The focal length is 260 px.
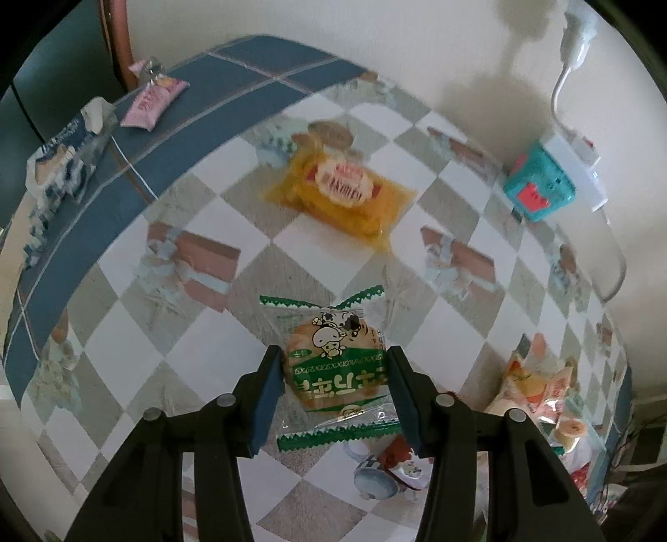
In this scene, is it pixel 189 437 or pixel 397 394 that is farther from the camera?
pixel 397 394

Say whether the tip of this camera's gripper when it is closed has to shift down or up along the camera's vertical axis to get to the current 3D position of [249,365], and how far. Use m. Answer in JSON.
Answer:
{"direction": "down", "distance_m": 0.020}

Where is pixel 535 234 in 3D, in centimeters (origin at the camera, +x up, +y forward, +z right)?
(7.3, 26.7, 28.1)

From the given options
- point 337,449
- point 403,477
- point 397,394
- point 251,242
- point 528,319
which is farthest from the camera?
point 528,319

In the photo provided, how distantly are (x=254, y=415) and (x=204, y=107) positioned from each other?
1.070 feet

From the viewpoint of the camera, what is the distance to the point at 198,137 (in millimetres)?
210

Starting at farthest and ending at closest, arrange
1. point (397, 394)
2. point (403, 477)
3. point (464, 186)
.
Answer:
point (464, 186) → point (403, 477) → point (397, 394)

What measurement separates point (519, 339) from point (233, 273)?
28.0 centimetres

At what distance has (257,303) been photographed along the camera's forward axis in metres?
0.18

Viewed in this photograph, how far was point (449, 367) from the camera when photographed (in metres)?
0.19

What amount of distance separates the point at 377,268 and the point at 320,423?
130 mm

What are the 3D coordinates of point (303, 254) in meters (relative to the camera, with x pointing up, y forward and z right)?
(0.025, 0.195, -0.022)

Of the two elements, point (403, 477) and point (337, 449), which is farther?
point (337, 449)

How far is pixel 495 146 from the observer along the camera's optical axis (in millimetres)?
286

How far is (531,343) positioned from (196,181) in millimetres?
378

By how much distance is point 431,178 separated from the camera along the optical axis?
0.25 metres

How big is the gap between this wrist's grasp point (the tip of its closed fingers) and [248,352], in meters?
0.07

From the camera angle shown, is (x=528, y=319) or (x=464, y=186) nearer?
(x=528, y=319)

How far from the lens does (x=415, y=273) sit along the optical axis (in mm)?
209

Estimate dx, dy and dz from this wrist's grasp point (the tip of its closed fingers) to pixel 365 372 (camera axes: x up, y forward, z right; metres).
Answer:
(-0.005, -0.019, 0.015)

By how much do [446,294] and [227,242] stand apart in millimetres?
188

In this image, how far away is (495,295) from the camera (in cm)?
22.1

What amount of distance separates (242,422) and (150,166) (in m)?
0.26

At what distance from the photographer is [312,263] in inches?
7.66

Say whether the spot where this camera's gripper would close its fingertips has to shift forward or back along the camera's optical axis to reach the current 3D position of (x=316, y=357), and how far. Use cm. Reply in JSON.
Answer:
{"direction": "back", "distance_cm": 1.9}

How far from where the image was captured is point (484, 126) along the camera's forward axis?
274 millimetres

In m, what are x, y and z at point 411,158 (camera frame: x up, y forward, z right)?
(0.143, 0.250, 0.088)
